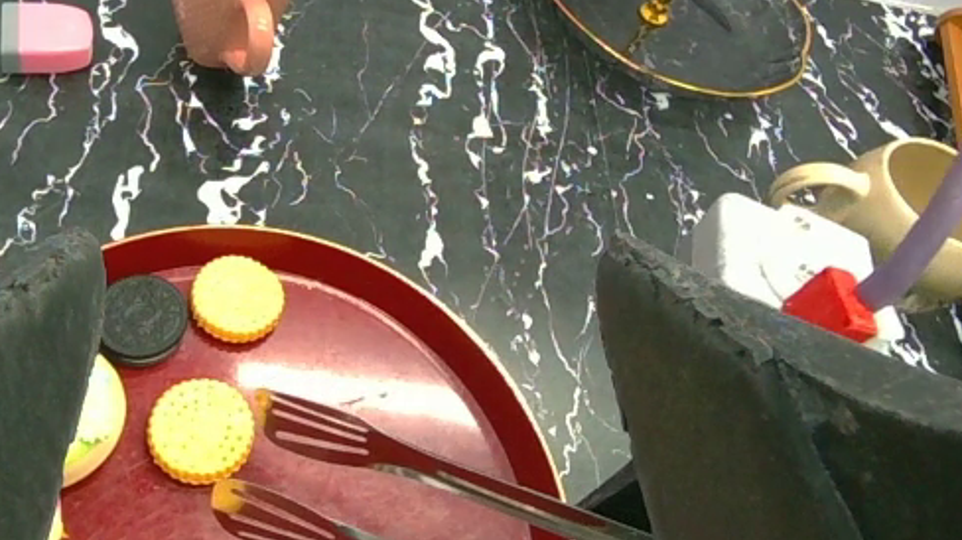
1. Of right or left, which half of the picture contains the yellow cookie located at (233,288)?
left
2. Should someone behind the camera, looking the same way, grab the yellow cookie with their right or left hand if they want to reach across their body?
right
